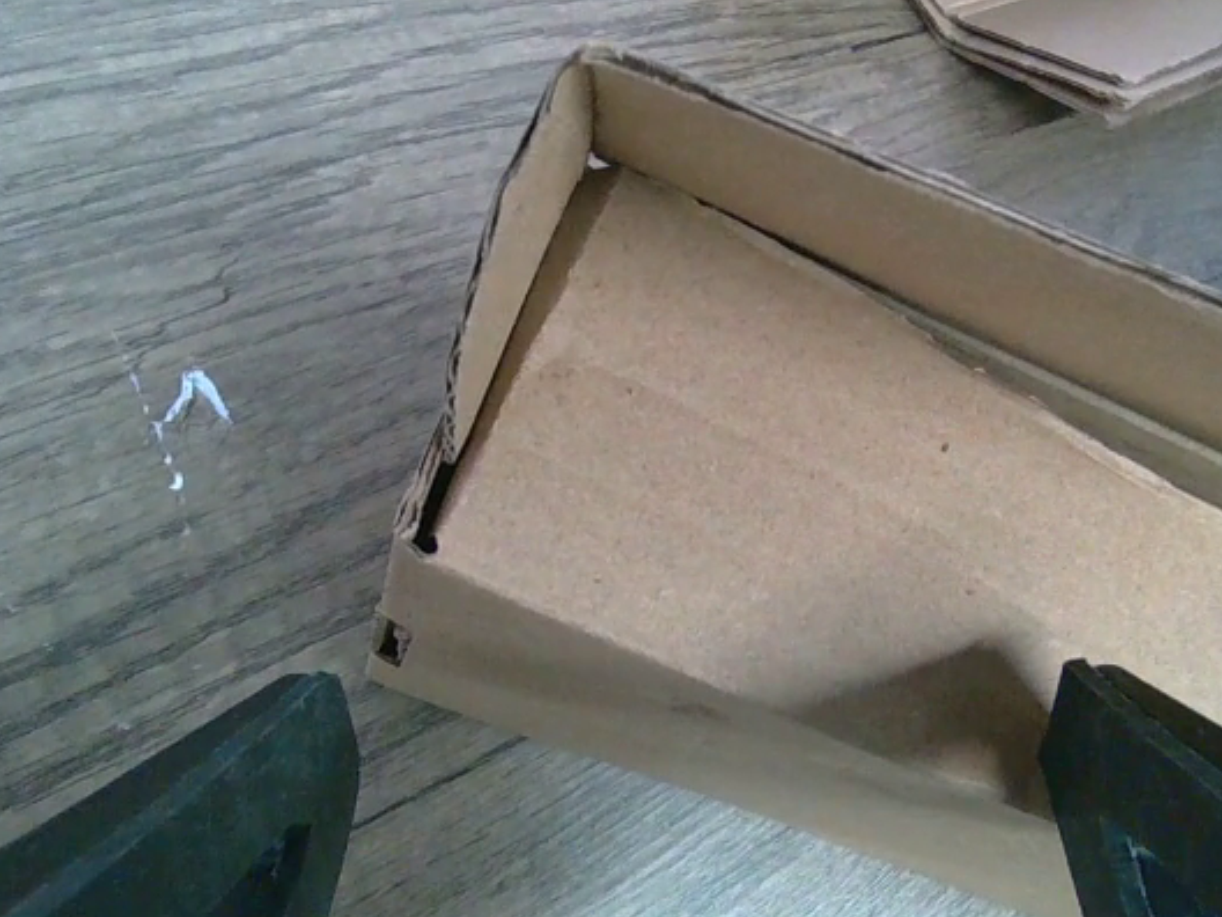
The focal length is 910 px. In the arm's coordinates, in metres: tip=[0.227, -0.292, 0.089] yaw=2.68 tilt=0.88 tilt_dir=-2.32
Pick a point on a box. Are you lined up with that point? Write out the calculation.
Box: pixel (818, 445)
Where the gripper would land if lowered vertically: (698, 725)
Gap right in the picture ≈ 0.012 m
Gap up in the picture ≈ 0.030 m
Picture right, in the arm's axes = (cos(yaw), sin(yaw)) = (cos(2.68), sin(2.68)) = (-0.895, 0.445)
Picture up, in the arm's axes = (-sin(yaw), cos(yaw)) = (-0.445, -0.895)
Move = gap right × picture right + gap up × picture up = 0.012 × (-0.895, 0.445) + 0.030 × (-0.445, -0.895) = (-0.024, -0.022) m
Goal = tip + move = (0.227, -0.292) + (-0.024, -0.022) = (0.203, -0.314) m
Distance to move = √((-0.024)² + (-0.022)²) = 0.033 m
Lined up (within 0.02 m)? 0.033 ≥ 0.02, so no
